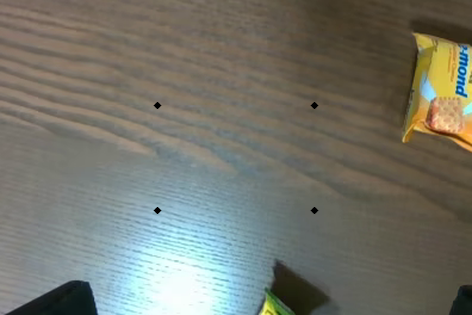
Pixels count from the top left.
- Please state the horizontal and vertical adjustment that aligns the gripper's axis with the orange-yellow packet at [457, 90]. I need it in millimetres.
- Right: 117 mm, up: 10 mm.
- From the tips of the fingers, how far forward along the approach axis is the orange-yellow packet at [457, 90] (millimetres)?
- Around 167 mm.
